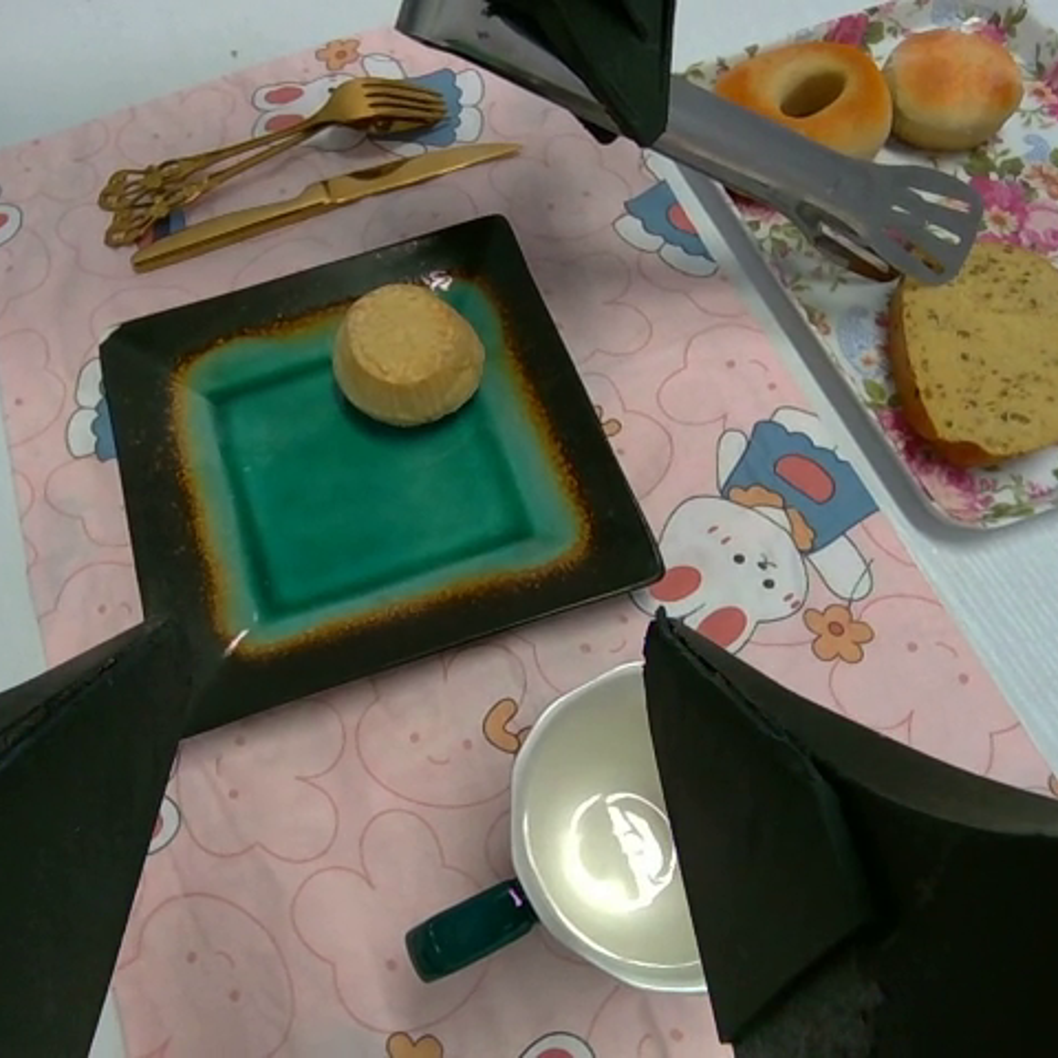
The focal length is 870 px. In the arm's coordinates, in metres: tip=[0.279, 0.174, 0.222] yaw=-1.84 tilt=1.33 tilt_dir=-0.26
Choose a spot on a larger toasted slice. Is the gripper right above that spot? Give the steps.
Larger toasted slice: at (988, 347)
Where the gripper would land: (458, 811)
Error right in the picture ≈ 0.230 m
Error up in the picture ≈ 0.188 m
Picture right, in the arm's axes = (cos(yaw), sin(yaw)) = (cos(-1.84), sin(-1.84)) = (-0.266, -0.964)
Picture up, in the arm's axes = (-sin(yaw), cos(yaw)) = (0.964, -0.266)
Move = error right × picture right + error up × picture up = 0.230 × (-0.266, -0.964) + 0.188 × (0.964, -0.266) = (0.120, -0.272) m
New position = tip + move = (0.279, 0.174) + (0.120, -0.272) = (0.399, -0.098) m
Distance to move = √(0.120² + (-0.272)²) = 0.297 m
Lined up (within 0.02 m)? 0.297 ≥ 0.02, so no
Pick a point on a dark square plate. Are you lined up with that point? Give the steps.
Dark square plate: at (331, 538)
Where the gripper would land: (458, 811)
Error right in the picture ≈ -0.055 m
Error up in the picture ≈ 0.112 m
Picture right, in the arm's axes = (cos(yaw), sin(yaw)) = (cos(-1.84), sin(-1.84)) = (-0.266, -0.964)
Picture up, in the arm's axes = (-sin(yaw), cos(yaw)) = (0.964, -0.266)
Move = error right × picture right + error up × picture up = -0.055 × (-0.266, -0.964) + 0.112 × (0.964, -0.266) = (0.123, 0.023) m
New position = tip + move = (0.279, 0.174) + (0.123, 0.023) = (0.402, 0.197) m
Distance to move = √(0.123² + 0.023²) = 0.125 m
Lined up (within 0.02 m)? 0.125 ≥ 0.02, so no
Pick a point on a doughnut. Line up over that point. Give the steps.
Doughnut: at (816, 87)
Where the gripper would land: (458, 811)
Error right in the picture ≈ 0.180 m
Error up in the picture ≈ 0.342 m
Picture right, in the arm's axes = (cos(yaw), sin(yaw)) = (cos(-1.84), sin(-1.84)) = (-0.266, -0.964)
Picture up, in the arm's axes = (-sin(yaw), cos(yaw)) = (0.964, -0.266)
Move = error right × picture right + error up × picture up = 0.180 × (-0.266, -0.964) + 0.342 × (0.964, -0.266) = (0.282, -0.264) m
New position = tip + move = (0.279, 0.174) + (0.282, -0.264) = (0.561, -0.090) m
Distance to move = √(0.282² + (-0.264)²) = 0.386 m
Already lined up (within 0.02 m)? 0.386 ≥ 0.02, so no
